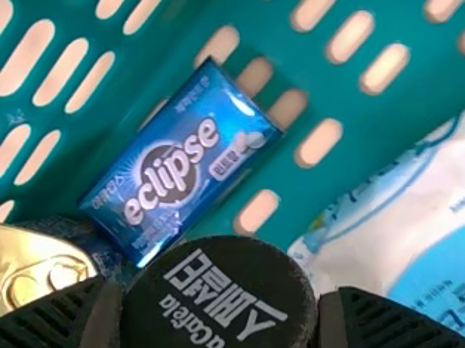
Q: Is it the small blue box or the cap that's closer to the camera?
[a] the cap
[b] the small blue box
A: a
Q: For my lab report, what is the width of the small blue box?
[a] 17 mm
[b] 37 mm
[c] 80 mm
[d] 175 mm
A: b
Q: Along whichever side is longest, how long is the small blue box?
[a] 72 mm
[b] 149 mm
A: a
